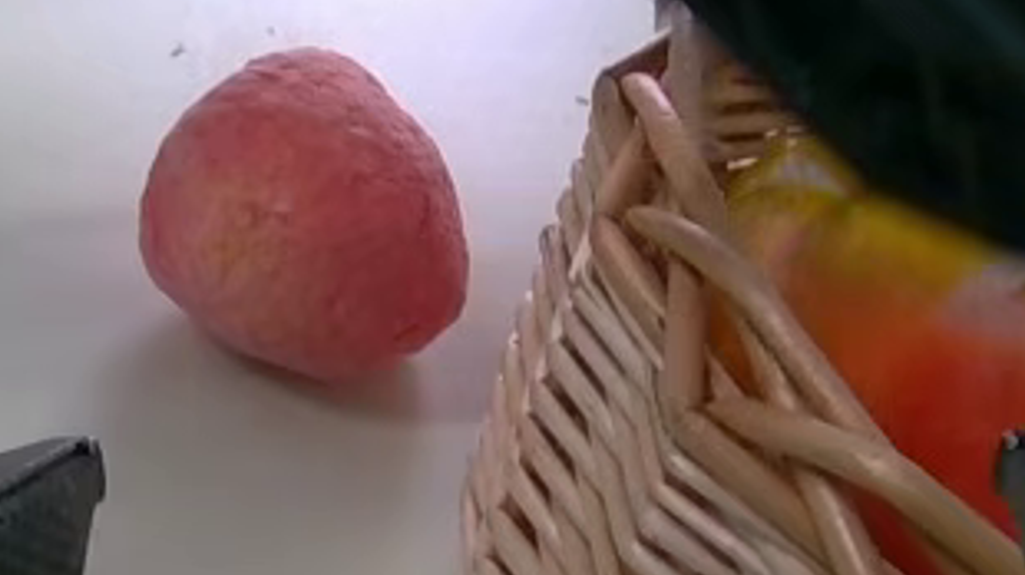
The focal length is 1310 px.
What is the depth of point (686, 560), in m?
0.157
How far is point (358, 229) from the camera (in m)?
0.238
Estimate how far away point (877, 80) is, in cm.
12.2
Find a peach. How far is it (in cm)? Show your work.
Pixel: (295, 209)
Edge pixels: (191, 109), (425, 342)
Size in the image = sqrt((425 - 191)^2 + (342 - 109)^2) = 330 px
Real size ≈ 6.1 cm
Depth = focal length * real size / size in the image = 1310 * 6.1 / 330 = 24.2 cm
